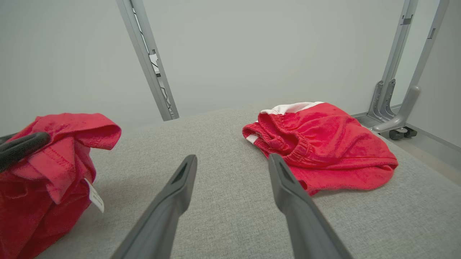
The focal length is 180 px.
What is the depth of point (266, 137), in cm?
24.5
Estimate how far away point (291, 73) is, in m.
0.733
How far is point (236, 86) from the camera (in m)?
0.723
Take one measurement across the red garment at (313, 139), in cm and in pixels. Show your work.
Actual size ~ 16.6 cm
Endpoints: (276, 106), (370, 189)
Size in pixels = sqrt((370 - 276)**2 + (189 - 106)**2) = 125 px
